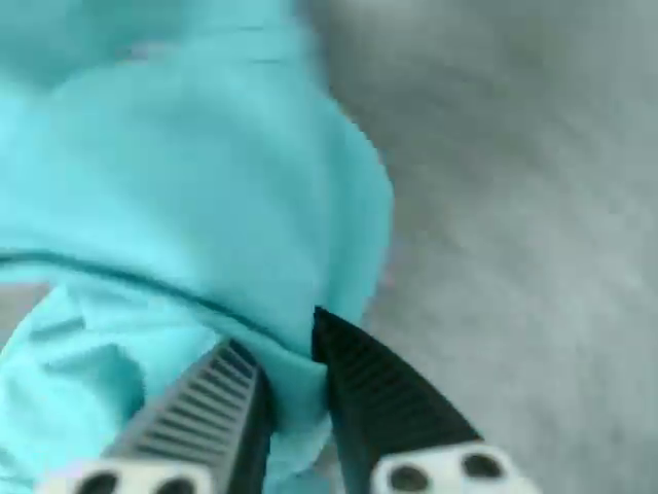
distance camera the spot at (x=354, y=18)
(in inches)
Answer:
about 5.7 in
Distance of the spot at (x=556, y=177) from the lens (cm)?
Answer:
about 16.4 cm
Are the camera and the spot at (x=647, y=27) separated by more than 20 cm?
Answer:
no
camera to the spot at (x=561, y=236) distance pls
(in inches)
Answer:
about 6.8 in
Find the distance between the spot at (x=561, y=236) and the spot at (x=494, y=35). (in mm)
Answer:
about 76 mm
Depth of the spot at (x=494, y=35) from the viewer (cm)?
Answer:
about 14.6 cm
